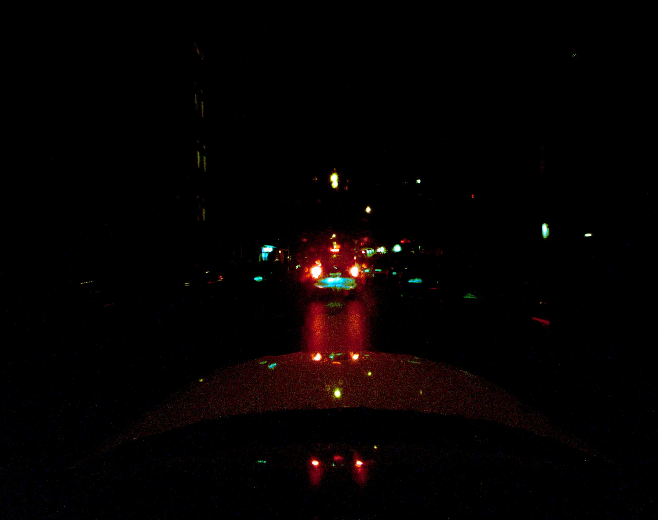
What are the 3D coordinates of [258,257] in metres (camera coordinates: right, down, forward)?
(-7.70, -0.16, 25.28)

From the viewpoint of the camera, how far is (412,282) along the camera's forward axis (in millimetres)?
7750

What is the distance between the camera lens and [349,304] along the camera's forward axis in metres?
8.09

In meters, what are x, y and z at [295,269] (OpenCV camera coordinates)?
(-4.51, 1.22, 29.20)

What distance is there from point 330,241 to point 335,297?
222 cm

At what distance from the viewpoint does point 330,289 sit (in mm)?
9865

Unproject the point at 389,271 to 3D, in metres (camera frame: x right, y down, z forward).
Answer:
(2.50, 0.58, 11.08)

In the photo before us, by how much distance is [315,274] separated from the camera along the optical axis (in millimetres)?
10083

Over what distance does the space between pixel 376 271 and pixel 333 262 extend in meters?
4.66

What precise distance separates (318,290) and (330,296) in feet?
1.78

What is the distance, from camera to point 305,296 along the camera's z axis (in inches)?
391

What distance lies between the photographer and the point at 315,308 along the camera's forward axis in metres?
7.60

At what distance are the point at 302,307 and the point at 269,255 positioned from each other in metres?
23.3

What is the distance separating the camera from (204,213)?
16268mm

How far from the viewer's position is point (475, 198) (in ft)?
67.1

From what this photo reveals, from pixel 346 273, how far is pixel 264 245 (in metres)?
16.8

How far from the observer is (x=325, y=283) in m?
9.93
